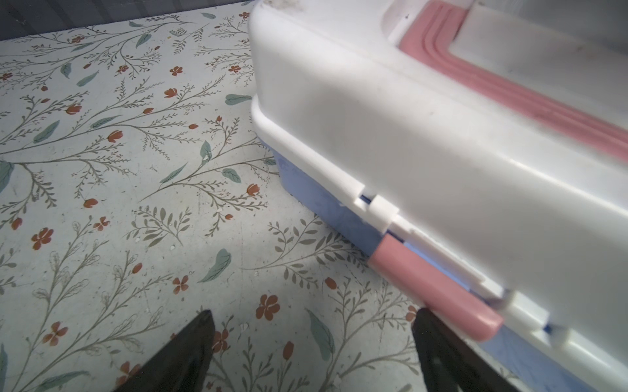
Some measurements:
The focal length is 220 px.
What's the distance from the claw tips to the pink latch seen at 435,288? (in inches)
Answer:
Approximately 2.0 in
